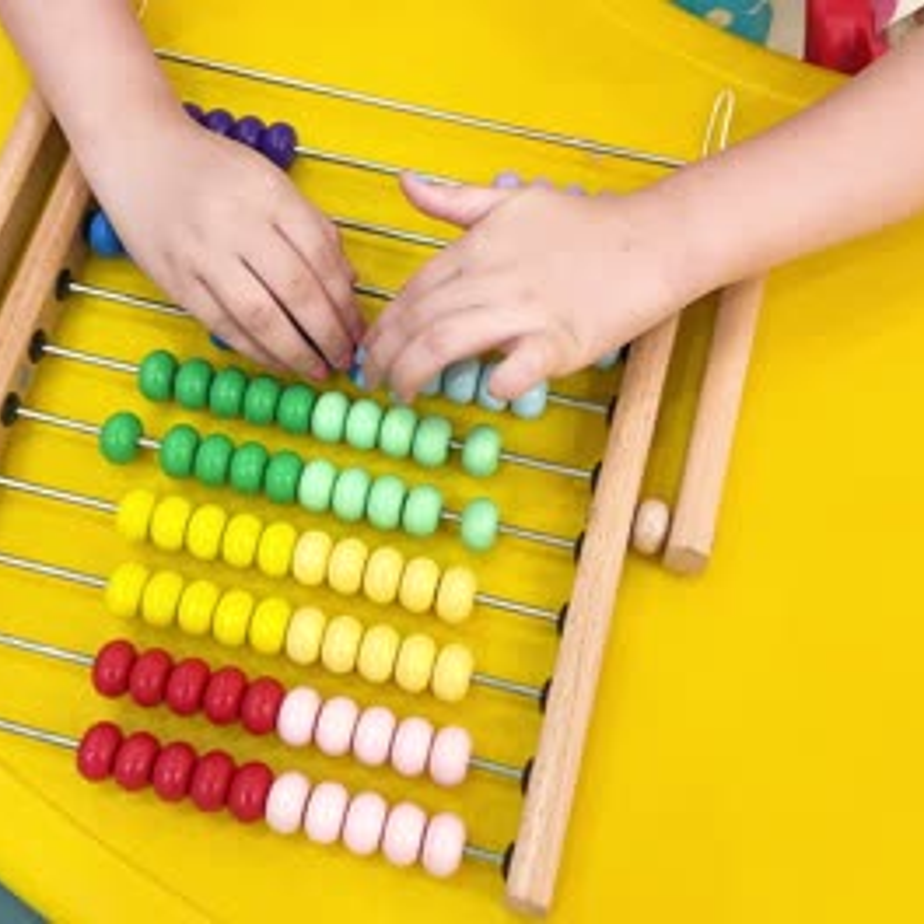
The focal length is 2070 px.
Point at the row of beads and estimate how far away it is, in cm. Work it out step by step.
Pixel: (299, 481)
Edges: (103, 432), (495, 530)
Size in the image = sqrt((495 - 103)**2 + (530 - 432)**2) = 404 px
Physical size ~ 15.0 cm
Distance from the camera = focal length * physical size / size in the image = 2070 * 15.0 / 404 = 76.9 cm
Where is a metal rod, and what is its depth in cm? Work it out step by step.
Pixel: (425, 113)
Edges: (159, 50), (677, 162)
Size in the image = sqrt((677 - 159)**2 + (162 - 50)**2) = 530 px
Physical size ~ 21.4 cm
Distance from the camera = focal length * physical size / size in the image = 2070 * 21.4 / 530 = 83.6 cm
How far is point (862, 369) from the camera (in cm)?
78.6
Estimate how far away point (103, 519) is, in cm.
78.2
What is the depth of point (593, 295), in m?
0.752
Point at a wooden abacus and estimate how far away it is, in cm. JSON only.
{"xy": [411, 663], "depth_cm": 73.8}
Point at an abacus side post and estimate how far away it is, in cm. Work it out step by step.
Pixel: (589, 624)
Edges: (526, 904), (673, 316)
Size in the image = sqrt((673 - 526)**2 + (904 - 316)**2) = 606 px
Physical size ~ 21.2 cm
Distance from the camera = focal length * physical size / size in the image = 2070 * 21.2 / 606 = 72.4 cm
